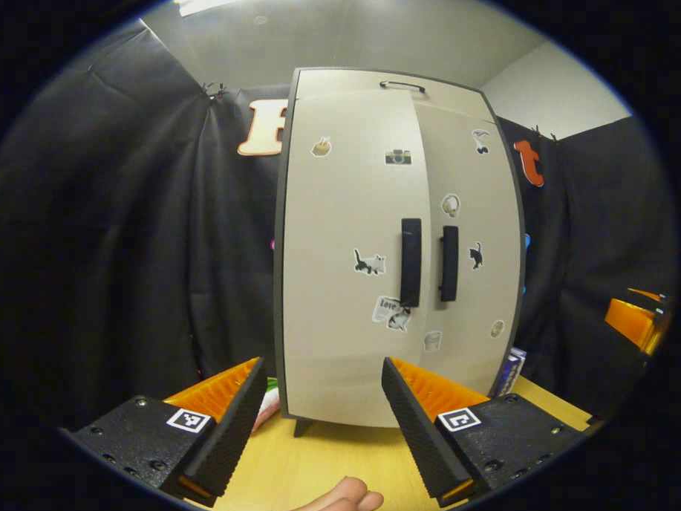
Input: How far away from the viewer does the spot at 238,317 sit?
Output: Around 75.3 centimetres.
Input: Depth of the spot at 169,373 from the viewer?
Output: Looks like 49.4 centimetres.
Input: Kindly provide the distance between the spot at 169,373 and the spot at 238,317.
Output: About 34.1 centimetres.
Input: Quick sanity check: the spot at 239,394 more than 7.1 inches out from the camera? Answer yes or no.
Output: No
